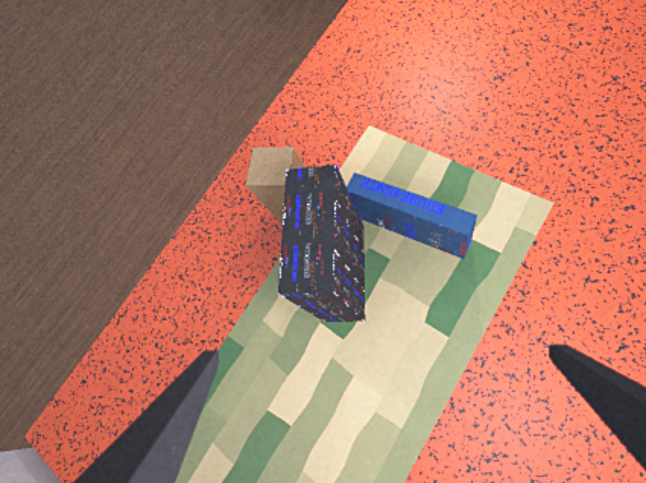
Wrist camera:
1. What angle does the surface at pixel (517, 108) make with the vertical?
About 90 degrees
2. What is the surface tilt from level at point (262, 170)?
About 0 degrees
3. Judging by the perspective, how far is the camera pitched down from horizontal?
About 66 degrees
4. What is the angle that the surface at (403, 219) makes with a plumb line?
About 1 degree
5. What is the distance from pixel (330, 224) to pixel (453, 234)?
About 6.9 inches
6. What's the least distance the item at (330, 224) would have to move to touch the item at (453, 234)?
About 0.4 inches
